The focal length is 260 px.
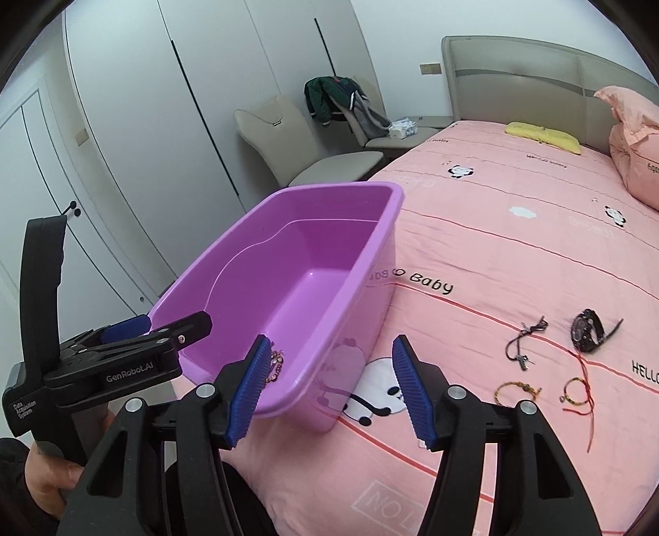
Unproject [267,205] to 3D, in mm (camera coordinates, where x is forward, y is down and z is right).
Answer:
(442, -112, -111)

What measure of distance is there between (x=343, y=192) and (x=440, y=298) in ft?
0.787

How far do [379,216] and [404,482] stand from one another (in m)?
0.383

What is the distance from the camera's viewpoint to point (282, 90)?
1.228 metres

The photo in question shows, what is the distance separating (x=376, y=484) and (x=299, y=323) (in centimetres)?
29.7

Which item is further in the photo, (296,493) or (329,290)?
(329,290)

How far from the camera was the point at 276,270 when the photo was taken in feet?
1.560

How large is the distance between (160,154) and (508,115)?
1932 millimetres

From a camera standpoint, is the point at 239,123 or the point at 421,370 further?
the point at 239,123

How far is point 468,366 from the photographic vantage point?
0.296 m

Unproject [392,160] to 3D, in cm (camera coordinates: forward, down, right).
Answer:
(131.8, -60.9, 34.9)

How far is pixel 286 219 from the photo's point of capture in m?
0.480

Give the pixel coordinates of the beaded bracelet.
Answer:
(518, 392)

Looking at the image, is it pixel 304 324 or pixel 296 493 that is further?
pixel 304 324

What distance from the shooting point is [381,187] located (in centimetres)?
37.0

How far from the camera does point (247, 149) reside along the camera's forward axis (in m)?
1.216

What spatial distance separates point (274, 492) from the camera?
0.760ft

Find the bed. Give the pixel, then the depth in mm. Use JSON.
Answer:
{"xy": [497, 248], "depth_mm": 449}

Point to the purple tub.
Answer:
[372,232]

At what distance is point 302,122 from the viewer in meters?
1.243
